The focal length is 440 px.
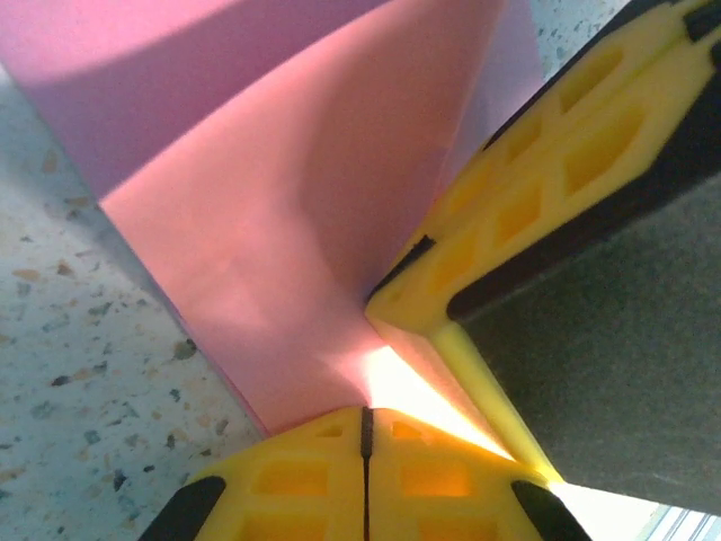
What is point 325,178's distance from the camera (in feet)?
0.257

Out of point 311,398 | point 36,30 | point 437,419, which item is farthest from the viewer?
point 437,419

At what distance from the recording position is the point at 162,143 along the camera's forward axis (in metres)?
0.064

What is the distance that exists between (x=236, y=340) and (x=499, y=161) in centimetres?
5.4

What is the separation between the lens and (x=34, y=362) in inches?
2.38

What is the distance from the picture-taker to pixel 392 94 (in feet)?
0.272

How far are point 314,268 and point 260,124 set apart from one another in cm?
2.6

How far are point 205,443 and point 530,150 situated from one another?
7.2 centimetres

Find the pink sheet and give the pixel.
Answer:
[282, 225]

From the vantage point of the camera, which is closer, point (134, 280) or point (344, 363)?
point (134, 280)

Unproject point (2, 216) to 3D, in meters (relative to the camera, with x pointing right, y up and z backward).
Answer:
(-0.046, 0.007, -0.055)

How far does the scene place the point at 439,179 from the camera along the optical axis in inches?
3.65

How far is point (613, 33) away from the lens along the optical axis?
6.3cm

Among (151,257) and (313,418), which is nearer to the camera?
(151,257)

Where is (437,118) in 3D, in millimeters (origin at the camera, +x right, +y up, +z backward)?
(16, 31, -89)

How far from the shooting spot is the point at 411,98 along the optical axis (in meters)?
0.085

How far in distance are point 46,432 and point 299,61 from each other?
6.9cm

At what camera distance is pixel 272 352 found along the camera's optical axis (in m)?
0.079
